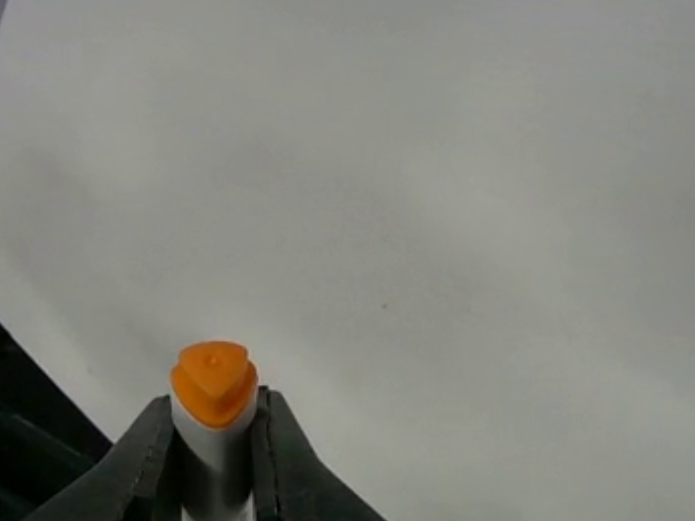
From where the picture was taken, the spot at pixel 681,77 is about 25.6 cm away.
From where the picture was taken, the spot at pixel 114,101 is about 49.8 cm away.
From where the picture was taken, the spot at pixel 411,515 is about 28.8 cm away.
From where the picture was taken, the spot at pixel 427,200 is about 31.2 cm away.
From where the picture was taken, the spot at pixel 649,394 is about 24.3 cm away.
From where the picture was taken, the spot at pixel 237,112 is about 40.5 cm away.
